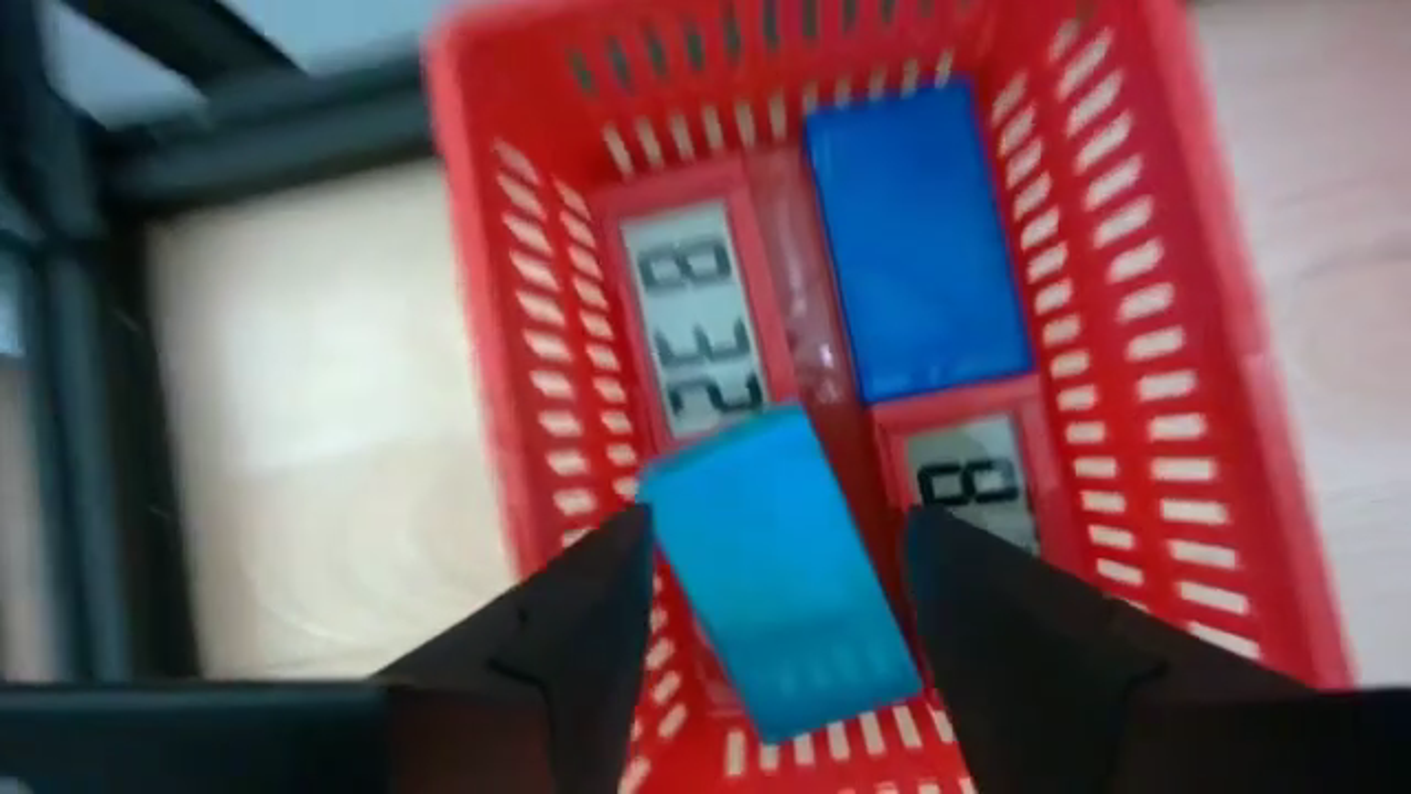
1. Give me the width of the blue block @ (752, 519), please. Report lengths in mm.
31mm.
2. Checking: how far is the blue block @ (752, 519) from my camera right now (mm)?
126mm.
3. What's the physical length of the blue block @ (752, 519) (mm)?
54mm.
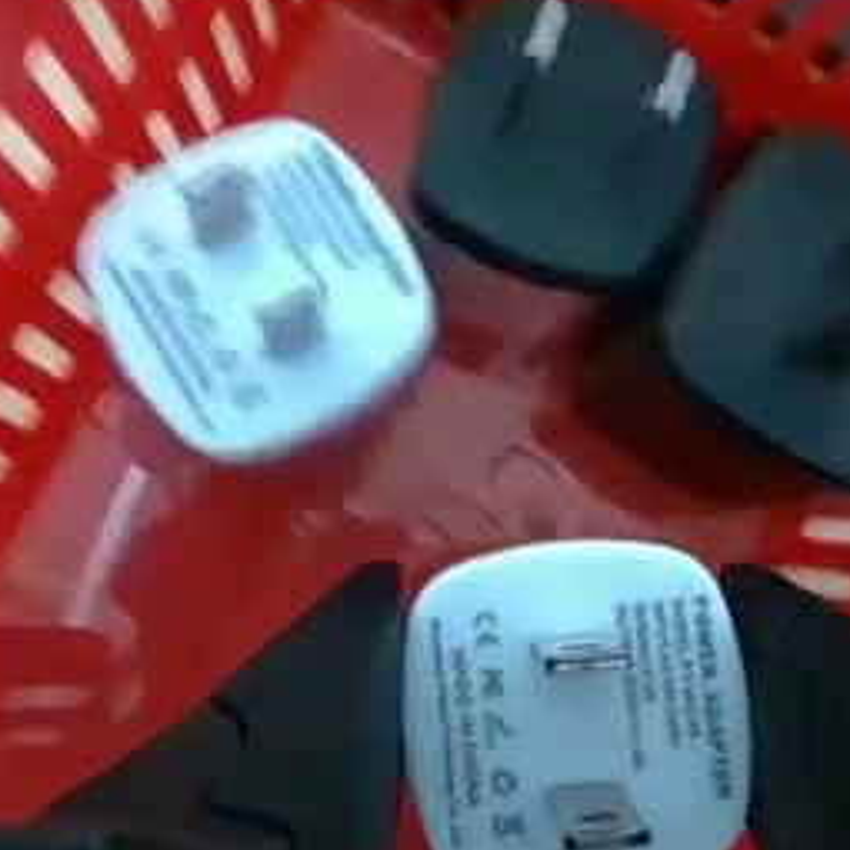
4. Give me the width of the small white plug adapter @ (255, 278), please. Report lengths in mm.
30mm.
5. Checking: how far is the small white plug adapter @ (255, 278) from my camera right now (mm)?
103mm.
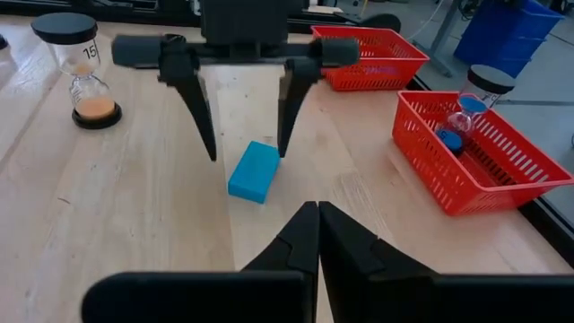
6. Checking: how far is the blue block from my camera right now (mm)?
268mm.
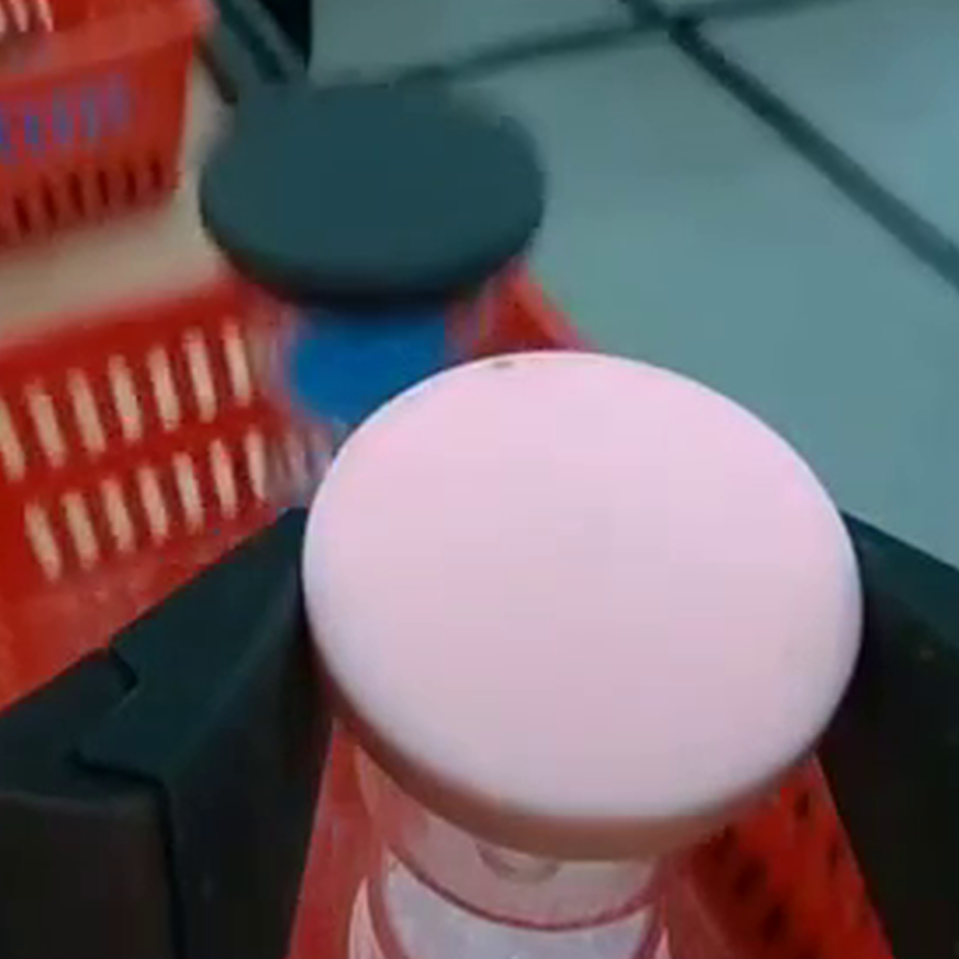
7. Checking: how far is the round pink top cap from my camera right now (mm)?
86mm.
